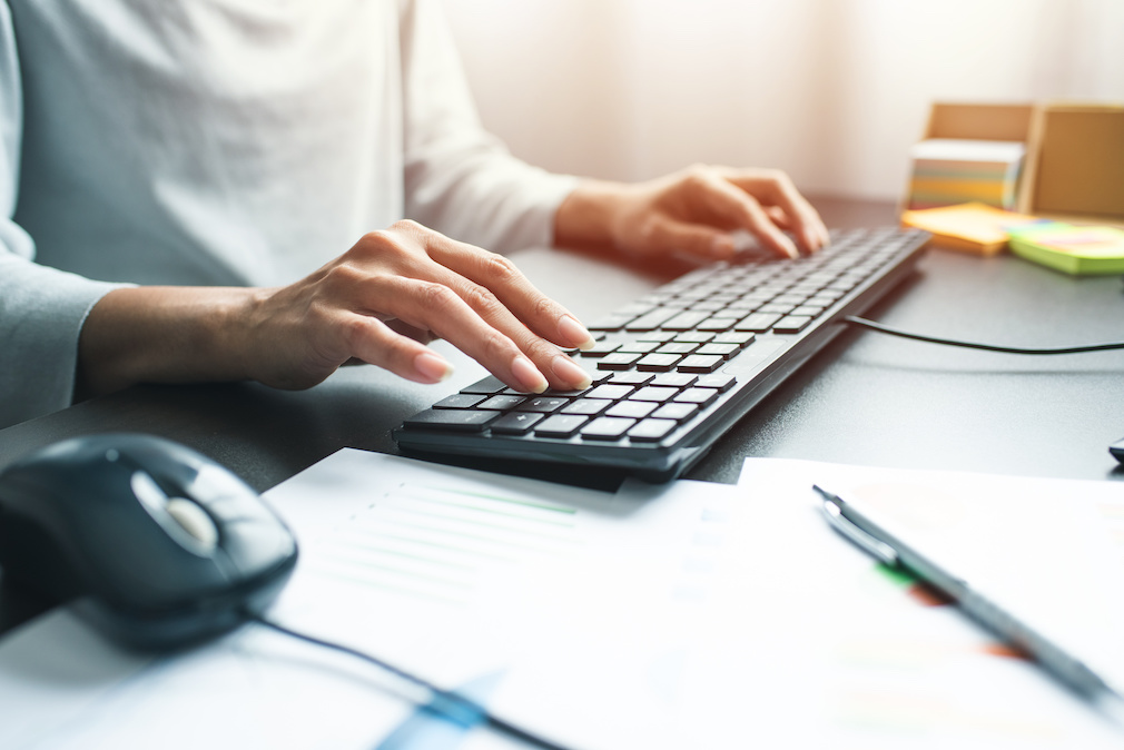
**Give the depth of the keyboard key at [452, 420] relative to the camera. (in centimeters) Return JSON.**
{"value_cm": 49.6}

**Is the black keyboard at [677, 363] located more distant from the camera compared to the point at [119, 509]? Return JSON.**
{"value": true}

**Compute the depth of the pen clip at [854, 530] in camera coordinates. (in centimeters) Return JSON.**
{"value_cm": 42.8}

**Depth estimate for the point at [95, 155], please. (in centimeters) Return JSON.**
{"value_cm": 79.2}

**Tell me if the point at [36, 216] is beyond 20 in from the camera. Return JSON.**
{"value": true}

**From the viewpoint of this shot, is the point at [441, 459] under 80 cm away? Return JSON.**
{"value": true}

